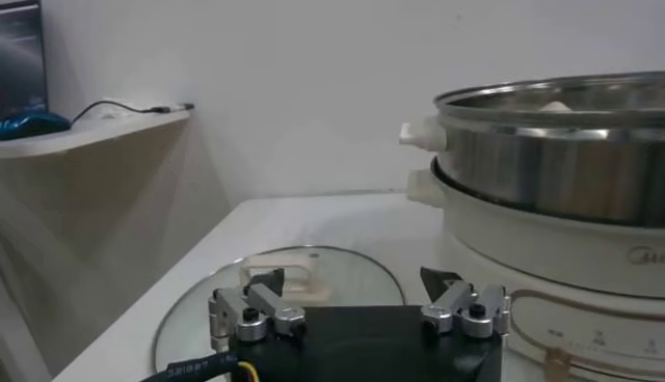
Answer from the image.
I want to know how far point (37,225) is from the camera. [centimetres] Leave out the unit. 88.6
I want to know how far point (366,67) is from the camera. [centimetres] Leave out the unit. 64.8
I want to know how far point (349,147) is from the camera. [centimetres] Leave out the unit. 70.6
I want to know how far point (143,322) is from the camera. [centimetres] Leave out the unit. 40.9
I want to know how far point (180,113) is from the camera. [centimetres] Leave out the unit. 68.5
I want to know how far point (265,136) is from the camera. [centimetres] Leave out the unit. 72.3
